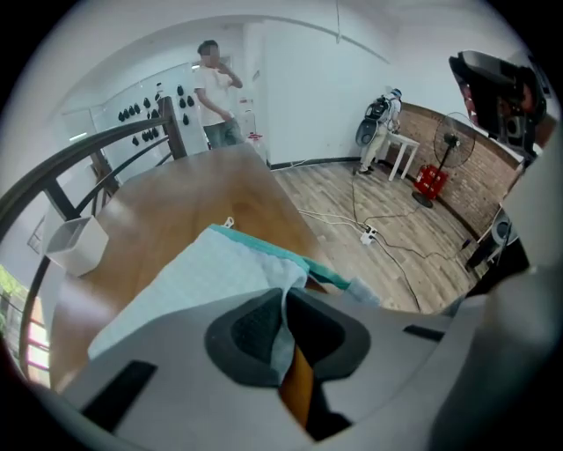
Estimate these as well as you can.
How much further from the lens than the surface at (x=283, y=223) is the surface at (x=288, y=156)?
About 5.7 feet
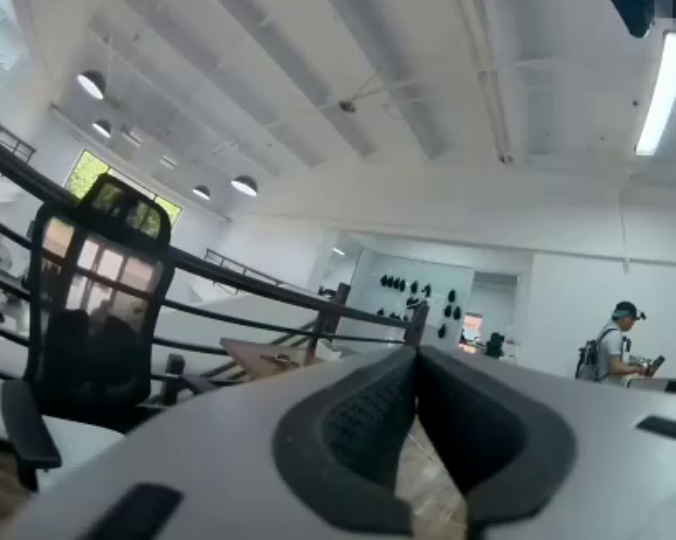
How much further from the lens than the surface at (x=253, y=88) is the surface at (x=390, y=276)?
About 6.2 feet
